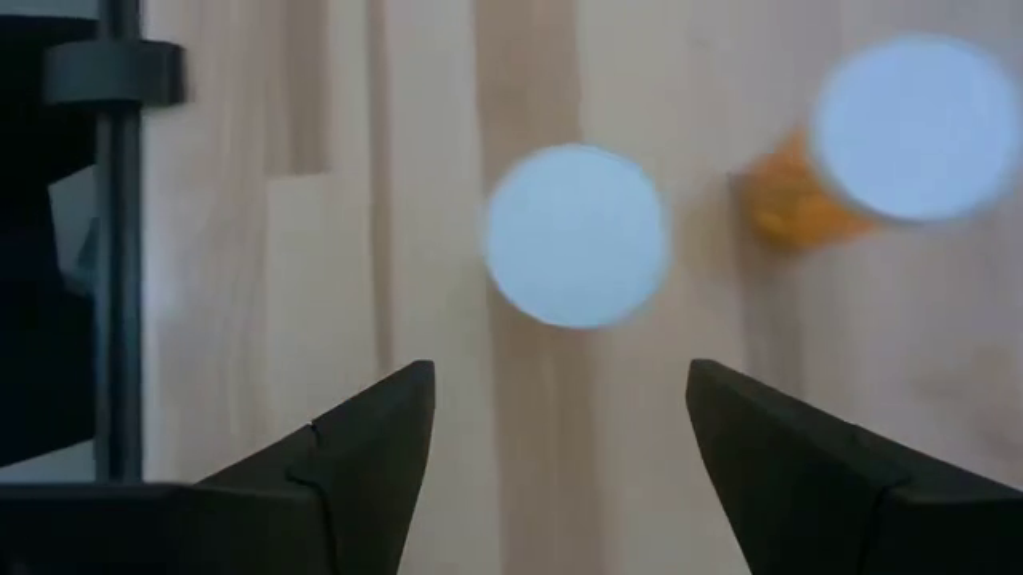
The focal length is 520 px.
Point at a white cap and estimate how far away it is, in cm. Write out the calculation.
Pixel: (577, 240)
Edge pixels: (488, 225), (669, 247)
Size in the image = √((669 − 488)² + (247 − 225)²) = 182 px
True size ≈ 4.4 cm
Distance = focal length × true size ÷ size in the image = 520 × 4.4 ÷ 182 = 12.6 cm
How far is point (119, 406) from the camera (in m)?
0.203
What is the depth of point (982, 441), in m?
0.174
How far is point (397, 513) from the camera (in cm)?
8.4
